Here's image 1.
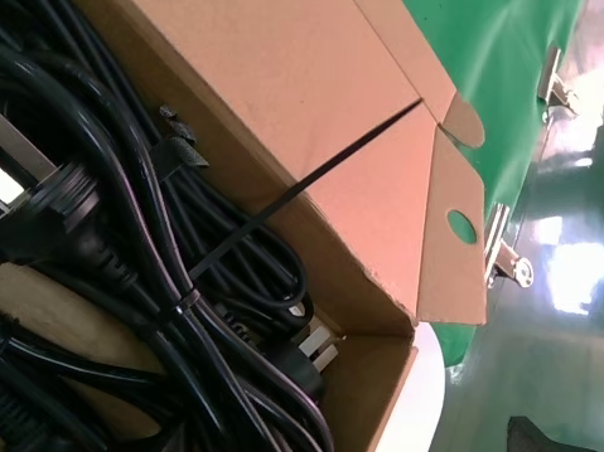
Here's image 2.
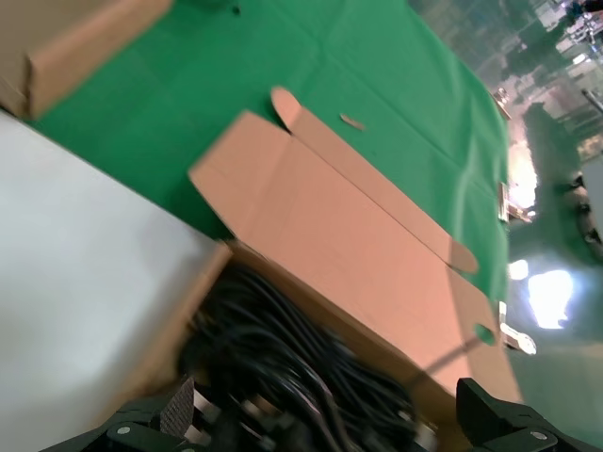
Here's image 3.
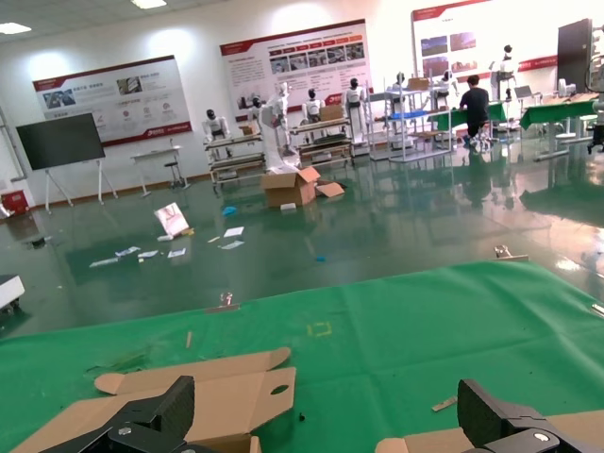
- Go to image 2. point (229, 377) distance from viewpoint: 21.2 cm
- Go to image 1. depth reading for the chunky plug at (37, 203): 14.0 cm
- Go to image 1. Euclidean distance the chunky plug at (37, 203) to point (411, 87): 26.0 cm
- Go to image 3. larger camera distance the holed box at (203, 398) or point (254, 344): point (254, 344)
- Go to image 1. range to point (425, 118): 33.4 cm
